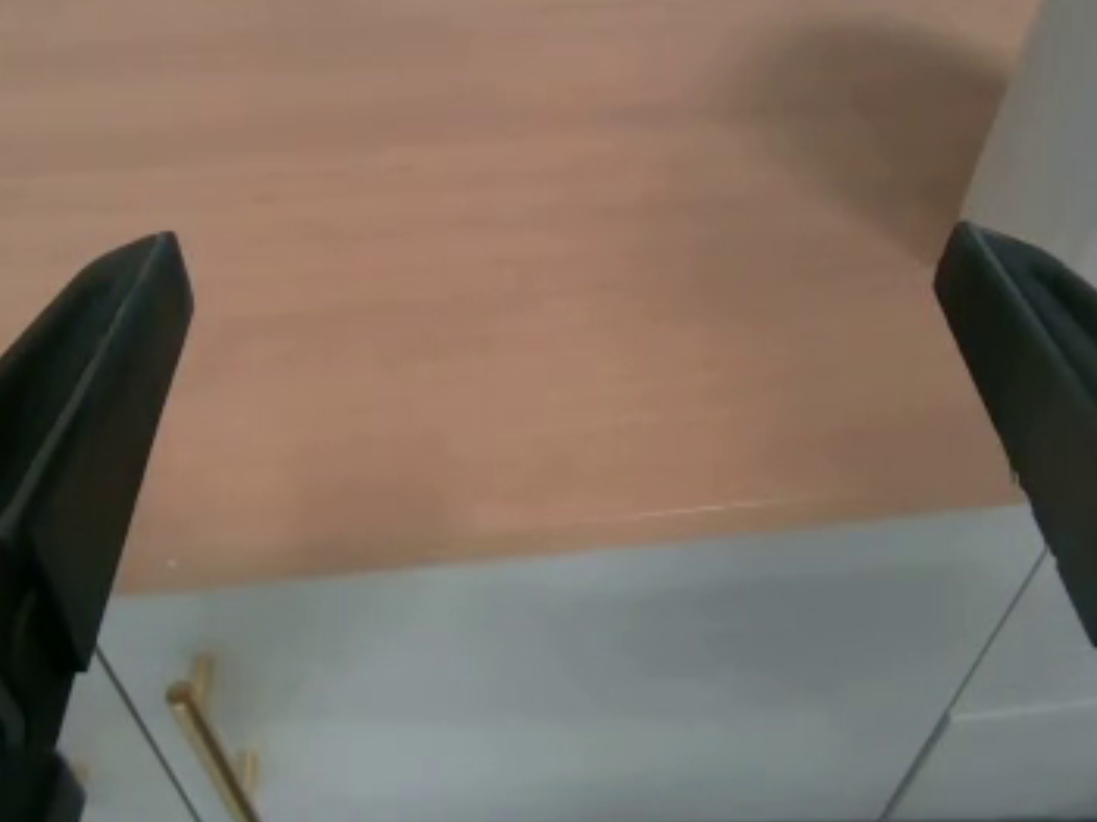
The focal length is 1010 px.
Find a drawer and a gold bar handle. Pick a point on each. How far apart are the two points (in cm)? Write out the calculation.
Drawer: at (707, 682), depth ≈ 46.0 cm
Gold bar handle: at (229, 767), depth ≈ 43.8 cm
Difference across the image ≈ 21.6 cm
Depth difference = 46.0 - 43.8 = 2.2 cm
Total distance = √(difference across the image² + depth difference²) = √(21.6² + 2.2²) = 21.7 cm
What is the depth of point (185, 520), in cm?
34.7
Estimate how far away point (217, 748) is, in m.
0.423
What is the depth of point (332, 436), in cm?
37.4
